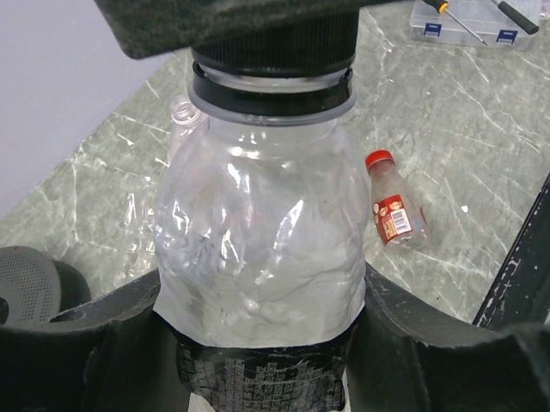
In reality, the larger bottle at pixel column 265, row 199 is 5 cm wide.
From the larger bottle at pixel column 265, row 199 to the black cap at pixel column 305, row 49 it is 3 cm.
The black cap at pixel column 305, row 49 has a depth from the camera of 6 cm.
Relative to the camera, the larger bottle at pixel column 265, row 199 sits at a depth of 7 cm.
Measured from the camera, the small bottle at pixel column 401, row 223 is 46 cm away.
